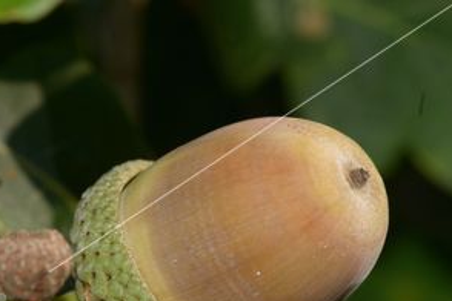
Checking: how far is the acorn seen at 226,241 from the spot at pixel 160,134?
about 7.2 centimetres

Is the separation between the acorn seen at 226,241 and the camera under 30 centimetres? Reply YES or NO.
YES

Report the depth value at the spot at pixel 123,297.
about 17.9 centimetres

